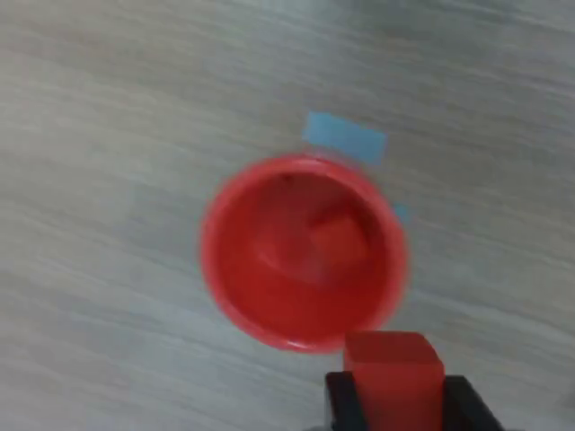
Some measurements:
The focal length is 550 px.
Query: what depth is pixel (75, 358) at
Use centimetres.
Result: 37.5 centimetres.
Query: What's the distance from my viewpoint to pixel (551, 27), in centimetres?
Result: 27.6 centimetres, roughly.
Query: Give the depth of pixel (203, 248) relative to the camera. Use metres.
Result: I'd say 0.263 metres.
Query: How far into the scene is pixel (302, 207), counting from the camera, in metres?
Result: It's roughly 0.316 metres from the lens.
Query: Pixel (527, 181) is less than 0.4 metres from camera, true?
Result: Yes.
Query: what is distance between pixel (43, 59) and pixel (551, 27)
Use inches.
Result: About 10.8 inches, straight-line.
